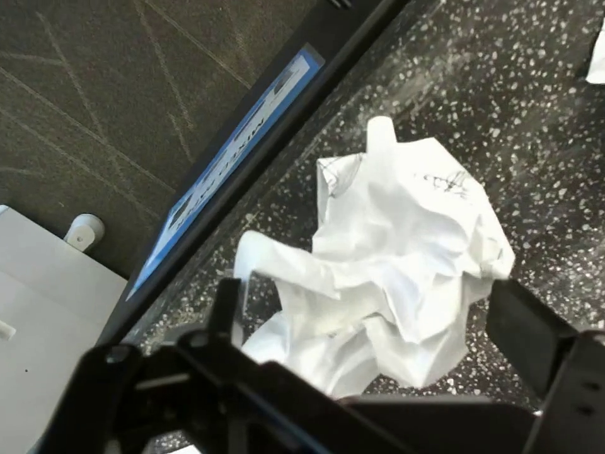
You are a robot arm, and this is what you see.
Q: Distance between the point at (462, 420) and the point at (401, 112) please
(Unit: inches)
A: 5.1 inches
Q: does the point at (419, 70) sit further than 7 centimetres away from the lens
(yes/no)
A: yes
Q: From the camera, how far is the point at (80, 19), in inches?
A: 35.9 inches
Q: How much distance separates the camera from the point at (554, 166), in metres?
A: 0.199 metres
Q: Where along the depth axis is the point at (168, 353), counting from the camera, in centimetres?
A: 11.0 centimetres
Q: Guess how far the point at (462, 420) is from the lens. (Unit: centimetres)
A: 8.5 centimetres
